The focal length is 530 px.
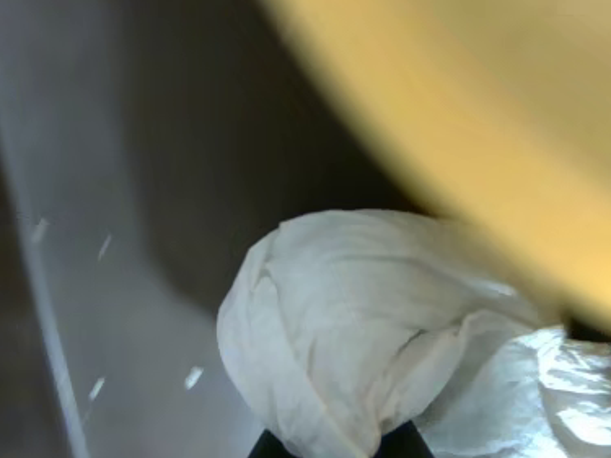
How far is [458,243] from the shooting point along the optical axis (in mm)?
74

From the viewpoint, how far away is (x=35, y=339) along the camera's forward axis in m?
0.094

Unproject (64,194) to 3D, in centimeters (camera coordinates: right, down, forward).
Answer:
(-3.6, -0.5, 8.1)

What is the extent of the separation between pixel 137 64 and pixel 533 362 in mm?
73

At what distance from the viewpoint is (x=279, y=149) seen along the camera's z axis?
0.073m

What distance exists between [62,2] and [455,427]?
86 millimetres

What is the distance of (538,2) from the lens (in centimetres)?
5.8

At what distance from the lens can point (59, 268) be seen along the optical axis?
8.7cm

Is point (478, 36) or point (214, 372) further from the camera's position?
point (214, 372)

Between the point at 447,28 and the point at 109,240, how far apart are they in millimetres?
58

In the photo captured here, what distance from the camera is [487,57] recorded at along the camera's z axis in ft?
0.202

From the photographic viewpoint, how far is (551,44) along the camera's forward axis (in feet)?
0.197

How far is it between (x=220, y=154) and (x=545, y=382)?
62mm

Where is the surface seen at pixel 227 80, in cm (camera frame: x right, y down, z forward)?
(-1.0, -2.0, 7.0)

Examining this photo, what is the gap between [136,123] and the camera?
74 mm

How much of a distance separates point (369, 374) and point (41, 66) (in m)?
0.060

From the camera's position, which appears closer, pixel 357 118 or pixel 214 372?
pixel 357 118

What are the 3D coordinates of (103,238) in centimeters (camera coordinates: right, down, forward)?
(-3.1, 0.1, 8.4)

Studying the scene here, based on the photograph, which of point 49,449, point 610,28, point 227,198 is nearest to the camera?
point 610,28

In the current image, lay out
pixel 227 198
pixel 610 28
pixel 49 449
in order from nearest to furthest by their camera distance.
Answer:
pixel 610 28, pixel 227 198, pixel 49 449

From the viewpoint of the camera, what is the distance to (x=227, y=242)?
0.082 metres

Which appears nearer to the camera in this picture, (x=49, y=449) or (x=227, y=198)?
(x=227, y=198)
